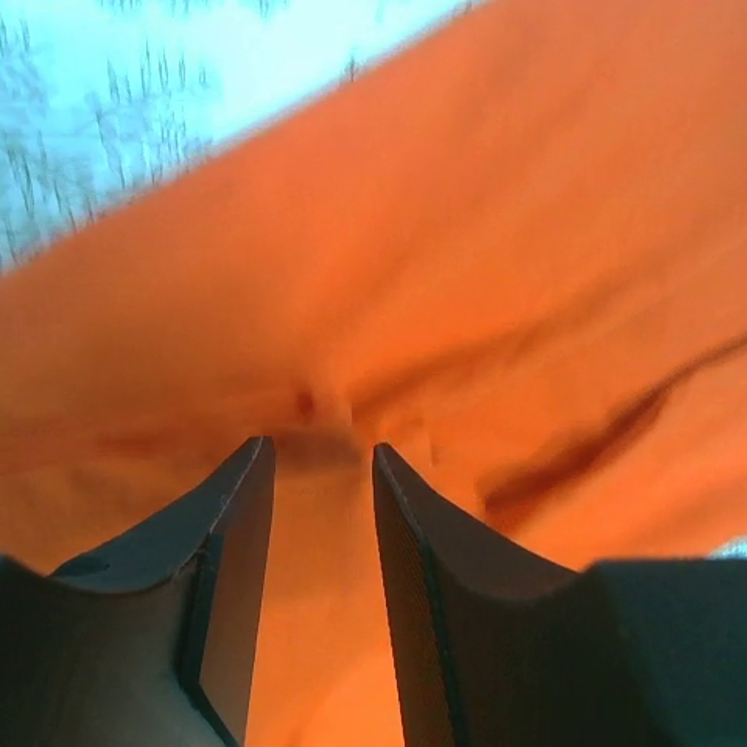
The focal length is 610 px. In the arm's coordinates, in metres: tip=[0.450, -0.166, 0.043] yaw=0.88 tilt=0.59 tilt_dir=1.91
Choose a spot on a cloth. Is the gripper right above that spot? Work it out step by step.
Cloth: pixel (531, 260)
Going straight down, the gripper lands at: (304, 431)
Error right in the image ≈ 0.068 m
Error up in the image ≈ 0.040 m
Image right, in the arm's axes = (cos(yaw), sin(yaw)) = (cos(0.88), sin(0.88)) = (0.637, 0.771)
Image up, in the arm's axes = (-sin(yaw), cos(yaw)) = (-0.771, 0.637)
Move = error right × image right + error up × image up = 0.068 × (0.637, 0.771) + 0.040 × (-0.771, 0.637) = (0.012, 0.078) m
New position = tip + move = (0.450, -0.166) + (0.012, 0.078) = (0.462, -0.088) m
Length of the move = √(0.012² + 0.078²) = 0.079 m
Lined up (within 0.02 m)? 0.079 ≥ 0.02, so no
